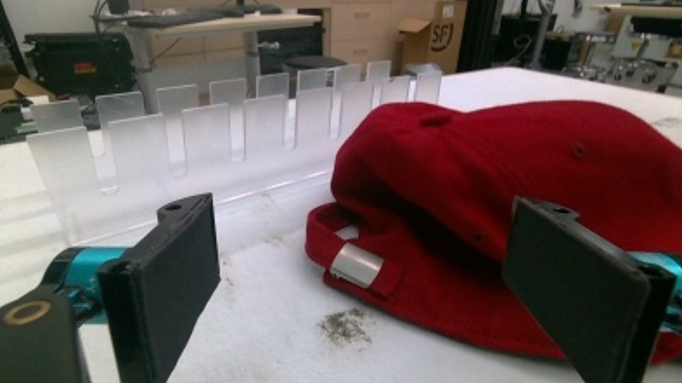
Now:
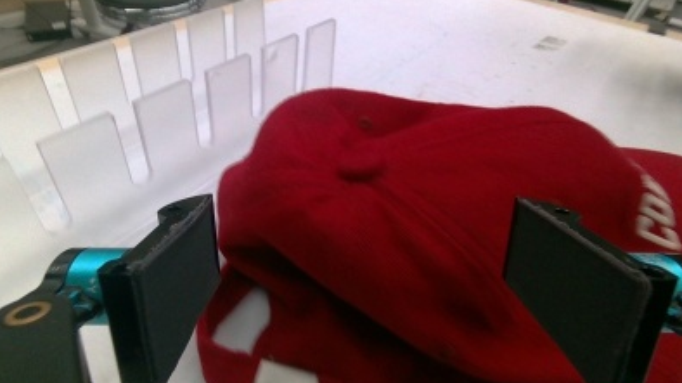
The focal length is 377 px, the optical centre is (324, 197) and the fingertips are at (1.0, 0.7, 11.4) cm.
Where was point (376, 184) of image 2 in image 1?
[443, 127]
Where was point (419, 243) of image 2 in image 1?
[466, 156]
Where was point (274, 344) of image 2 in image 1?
[357, 245]
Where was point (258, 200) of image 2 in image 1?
[364, 134]
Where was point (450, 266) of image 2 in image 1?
[488, 170]
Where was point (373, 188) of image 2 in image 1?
[440, 129]
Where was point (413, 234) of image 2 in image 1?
[463, 151]
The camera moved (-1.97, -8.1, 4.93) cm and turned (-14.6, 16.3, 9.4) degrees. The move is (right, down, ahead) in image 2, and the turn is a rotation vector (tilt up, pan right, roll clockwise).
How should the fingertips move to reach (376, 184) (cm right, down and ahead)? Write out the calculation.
In image 1: (443, 127)
Lens distortion: small
Corrected for the turn = (443, 127) rotated by (14.6, -16.3, -9.4) degrees = (316, 15)
Shift in y = 15 - 184 = -169 px
Pixels from centre = 15 - 197 = -182 px
Depth = (focal length * move down - pixels from centre * move ahead) / shift = (377 * (-8.1) - (-182) * 4.93) / (-169) = (-3053.7 - (-897.26)) / (-169) = -2156.44 / (-169) = 12.8 cm
Right of the camera = (x - centre x) * depth / focal length = (376 - 324) * 12.8 / 377 = 1.8 cm
Down from the camera = (y - centre y) * depth / focal length = (184 - 197) * 12.8 / 377 = -0.4 cm
From the fingertips = (right, down, depth) - fingertips = (1.8, -0.4, 12.8) - (1.0, 0.7, 11.4) = (0.8, -1.1, 1.4) cm
If I closed now, would that point be between the fingertips? no
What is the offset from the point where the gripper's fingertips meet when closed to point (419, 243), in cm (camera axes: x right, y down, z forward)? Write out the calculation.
In image 1: (466, 156)
Lens distortion: small
Corrected for the turn = (466, 156) rotated by (14.6, -16.3, -9.4) degrees = (342, 45)
Shift in y = 45 - 243 = -198 px
Pixels from centre = 45 - 197 = -152 px
Depth = (focal length * move down - pixels from centre * move ahead) / shift = (377 * (-8.1) - (-152) * 4.93) / (-198) = (-3053.7 - (-749.36)) / (-198) = -2304.34 / (-198) = 11.6 cm
Right of the camera = (x - centre x) * depth / focal length = (419 - 324) * 11.6 / 377 = 2.9 cm
Down from the camera = (y - centre y) * depth / focal length = (243 - 197) * 11.6 / 377 = 1.4 cm
From the fingertips = (right, down, depth) - fingertips = (2.9, 1.4, 11.6) - (1.0, 0.7, 11.4) = (1.9, 0.7, 0.2) cm
If I closed now, would that point be between the fingertips? yes
